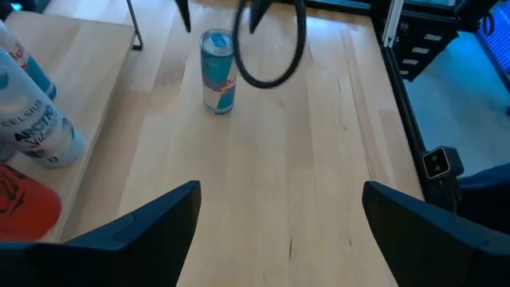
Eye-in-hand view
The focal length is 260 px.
**Question:** Please check if the silver lid seen at (x=217, y=38)'s width goes beyond 20 millimetres. Reply YES or NO.
**Answer:** YES

**Question:** Where along the depth axis is the silver lid seen at (x=217, y=38), counting from the camera in millimetres?
**Answer:** 341 millimetres

